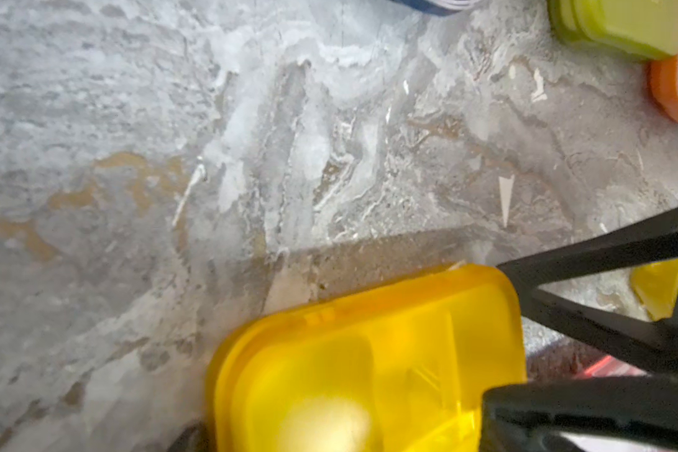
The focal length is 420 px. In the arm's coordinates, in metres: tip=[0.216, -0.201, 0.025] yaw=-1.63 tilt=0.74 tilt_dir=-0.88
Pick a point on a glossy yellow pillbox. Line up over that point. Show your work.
Glossy yellow pillbox: at (371, 451)
Going straight down, the gripper lands at: (342, 441)
Gap right in the picture ≈ 0.004 m
Gap up in the picture ≈ -0.001 m
Picture right, in the arm's axes = (cos(yaw), sin(yaw)) = (cos(-1.63), sin(-1.63)) = (-0.059, -0.998)
Picture up, in the arm's axes = (-sin(yaw), cos(yaw)) = (0.998, -0.059)
Move = gap right × picture right + gap up × picture up = 0.004 × (-0.059, -0.998) + (-0.001) × (0.998, -0.059) = (-0.001, -0.004) m
Target = tip + move = (0.216, -0.201) + (-0.001, -0.004) = (0.215, -0.205) m
Length of the move = √((-0.001)² + (-0.004)²) = 0.004 m
Lined up already (within 0.02 m)? 0.004 < 0.02, so yes
